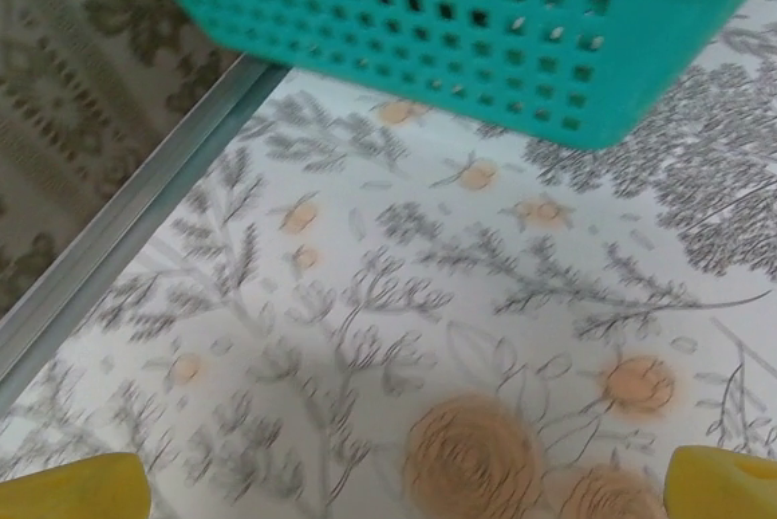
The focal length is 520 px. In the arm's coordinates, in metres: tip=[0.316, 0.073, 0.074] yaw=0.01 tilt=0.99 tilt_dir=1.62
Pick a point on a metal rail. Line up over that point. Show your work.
Metal rail: pixel (111, 248)
Spot straight below the gripper: (420, 515)
Gap right in the picture ≈ -0.120 m
Gap up in the picture ≈ 0.100 m
Picture right, in the arm's axes = (cos(yaw), sin(yaw)) = (cos(0.01), sin(0.01)) = (1.000, 0.010)
Picture up, in the arm's axes = (-sin(yaw), cos(yaw)) = (-0.010, 1.000)
Move = gap right × picture right + gap up × picture up = -0.120 × (1.000, 0.010) + 0.100 × (-0.010, 1.000) = (-0.121, 0.099) m
Goal = tip + move = (0.316, 0.073) + (-0.121, 0.099) = (0.195, 0.172) m
Distance to move = √((-0.121)² + 0.099²) = 0.156 m
Lined up before moving (within 0.02 m)? 0.156 ≥ 0.02, so no
